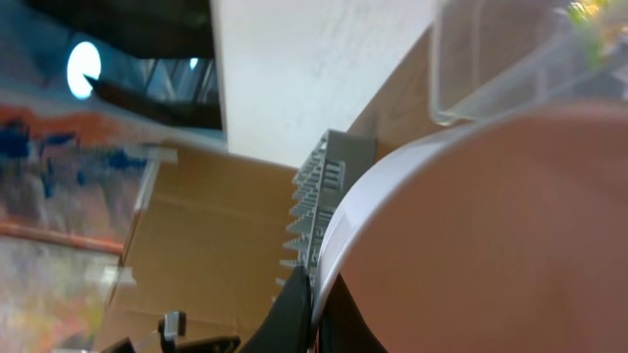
Given 300 centimetres, is the spot at (89, 166) nearer the camera than that?
1) No
2) Yes
2

Is distance camera to the spot at (46, 68) smaller than 200 centimetres?
1) No
2) Yes
2

How far does the spot at (15, 186) lie from the point of view of this shot?
1) 108.1 centimetres
2) 701.5 centimetres
3) 201.7 centimetres
4) 376.1 centimetres
1

Find the distance between the spot at (237, 164) and the camera.
1) 124.0 centimetres
2) 224.0 centimetres
1

Between the spot at (69, 197) and the spot at (15, 186), what's the distance?
1) 7.9 centimetres
2) 17.3 centimetres
2

What's the camera's distance to the spot at (69, 197)?
1) 110.5 centimetres
2) 70.8 centimetres
1

Work out how far the spot at (89, 153) is from the camera's viewpoint.
1) 19.1 centimetres
2) 115.7 centimetres
3) 63.5 centimetres
4) 34.9 centimetres
2

